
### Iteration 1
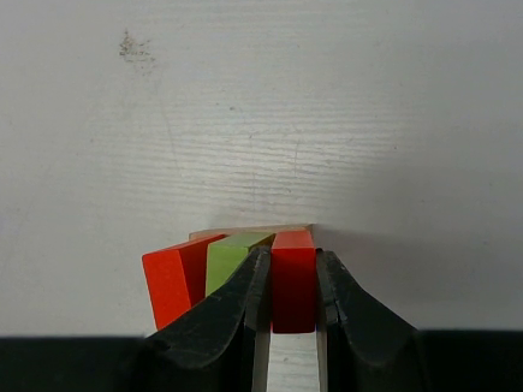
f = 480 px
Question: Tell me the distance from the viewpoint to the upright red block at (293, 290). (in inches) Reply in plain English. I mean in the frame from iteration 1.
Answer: About 5.2 inches from the camera.


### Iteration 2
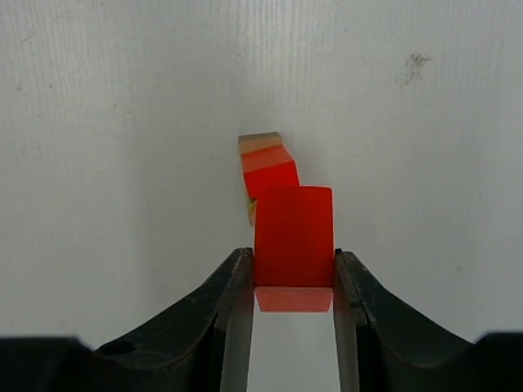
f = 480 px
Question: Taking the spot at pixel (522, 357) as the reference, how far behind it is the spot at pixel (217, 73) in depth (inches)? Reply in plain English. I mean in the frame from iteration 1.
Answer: 7.4 inches.

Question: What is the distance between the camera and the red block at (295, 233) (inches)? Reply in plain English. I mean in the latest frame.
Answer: Approximately 5.9 inches.

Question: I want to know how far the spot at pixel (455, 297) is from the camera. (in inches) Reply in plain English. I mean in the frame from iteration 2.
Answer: Around 12.7 inches.

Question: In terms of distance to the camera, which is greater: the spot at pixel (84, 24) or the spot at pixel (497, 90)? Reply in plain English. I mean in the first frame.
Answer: The farther one is the spot at pixel (84, 24).

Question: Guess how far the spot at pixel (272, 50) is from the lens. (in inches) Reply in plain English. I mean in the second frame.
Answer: 10.7 inches, roughly.

